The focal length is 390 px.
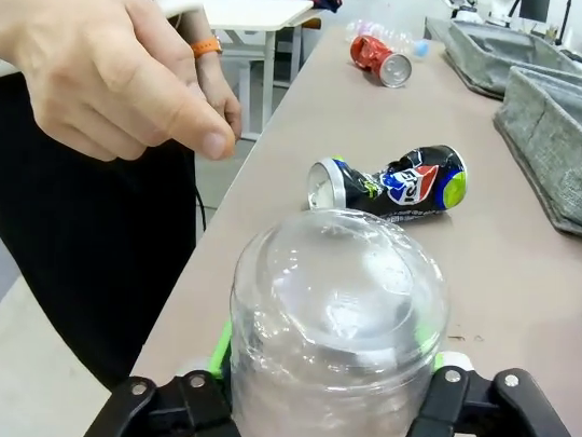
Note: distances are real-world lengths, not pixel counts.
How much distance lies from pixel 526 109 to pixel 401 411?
40.9cm

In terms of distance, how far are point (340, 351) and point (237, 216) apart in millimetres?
196

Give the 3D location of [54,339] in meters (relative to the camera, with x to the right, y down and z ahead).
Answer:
(-0.832, 0.418, 1.149)

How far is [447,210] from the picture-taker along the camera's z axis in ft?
1.00

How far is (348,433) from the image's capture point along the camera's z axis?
0.10m

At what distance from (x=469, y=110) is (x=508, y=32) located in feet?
1.32

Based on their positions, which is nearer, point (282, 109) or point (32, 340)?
point (282, 109)

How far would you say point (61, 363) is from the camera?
108.1cm

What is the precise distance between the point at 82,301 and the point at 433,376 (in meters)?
0.47

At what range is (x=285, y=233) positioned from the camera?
5.05 inches

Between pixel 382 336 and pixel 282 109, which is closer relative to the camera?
pixel 382 336

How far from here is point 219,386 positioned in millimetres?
103

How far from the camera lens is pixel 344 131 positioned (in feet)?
1.33

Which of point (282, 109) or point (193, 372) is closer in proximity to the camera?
point (193, 372)

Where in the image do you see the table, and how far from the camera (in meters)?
(492,272), 0.251 meters

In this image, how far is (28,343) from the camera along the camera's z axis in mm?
1121

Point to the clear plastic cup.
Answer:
(335, 304)

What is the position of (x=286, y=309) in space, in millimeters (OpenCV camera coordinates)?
(-1, 26, 108)

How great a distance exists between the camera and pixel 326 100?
0.47m
